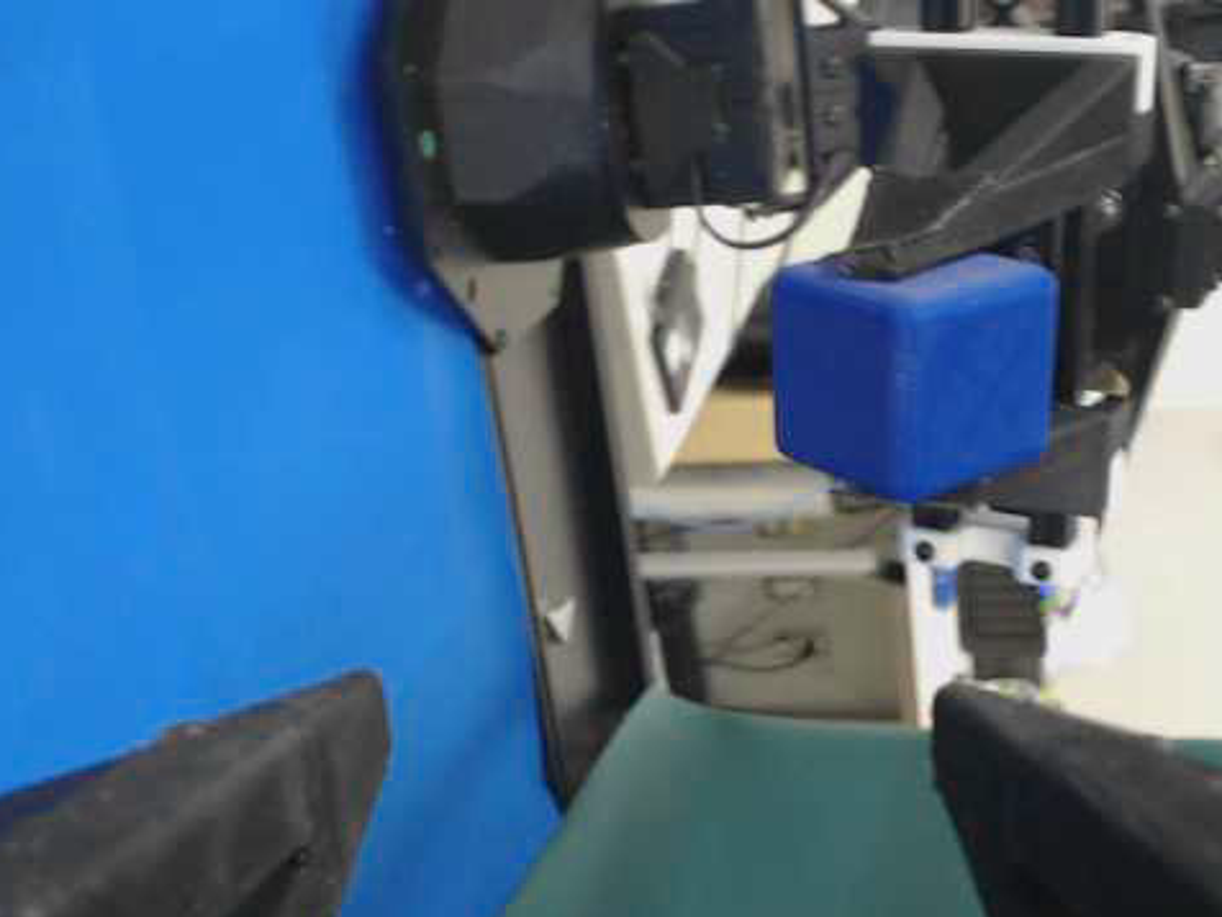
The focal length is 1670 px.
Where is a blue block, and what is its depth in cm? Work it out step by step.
Location: (912, 386)
Edge pixels: (776, 383), (1050, 374)
Size in the image = sqrt((1050 - 776)^2 + (383 - 374)^2) = 274 px
Real size: about 5.3 cm
Distance from the camera = focal length * real size / size in the image = 1670 * 5.3 / 274 = 32.3 cm
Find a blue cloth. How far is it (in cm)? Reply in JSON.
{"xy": [193, 468], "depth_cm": 57.7}
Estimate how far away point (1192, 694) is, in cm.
283.7
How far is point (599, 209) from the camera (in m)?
0.731
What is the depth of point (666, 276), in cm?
122.2
